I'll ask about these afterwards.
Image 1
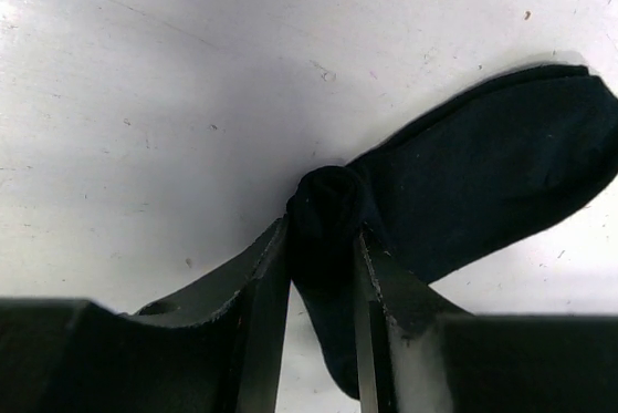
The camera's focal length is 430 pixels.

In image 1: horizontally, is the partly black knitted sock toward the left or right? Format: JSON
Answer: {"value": "right"}
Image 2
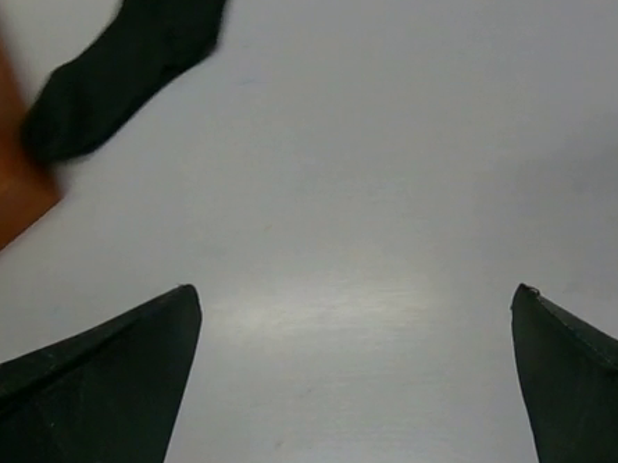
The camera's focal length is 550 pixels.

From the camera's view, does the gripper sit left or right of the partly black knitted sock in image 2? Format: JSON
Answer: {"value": "right"}
